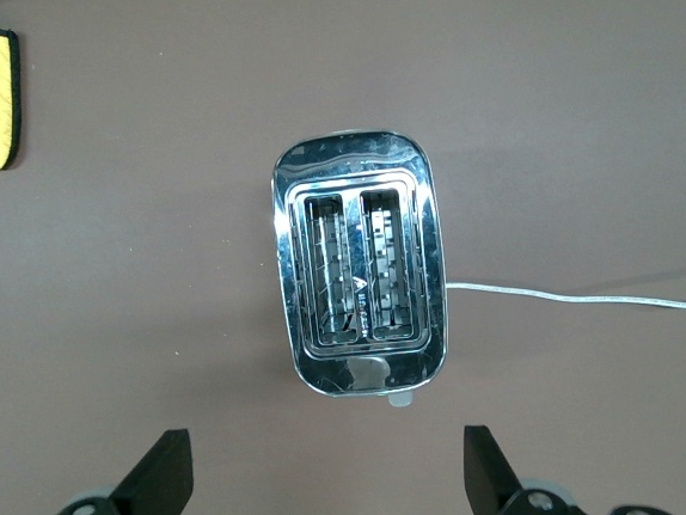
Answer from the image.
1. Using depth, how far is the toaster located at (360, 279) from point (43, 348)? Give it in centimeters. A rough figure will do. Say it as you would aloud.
Fifty centimetres
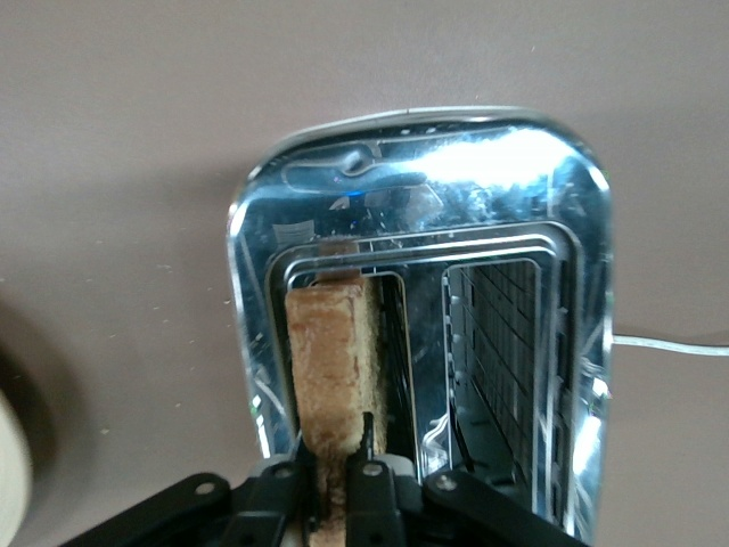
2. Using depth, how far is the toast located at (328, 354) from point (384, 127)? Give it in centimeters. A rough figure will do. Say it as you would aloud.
Eight centimetres
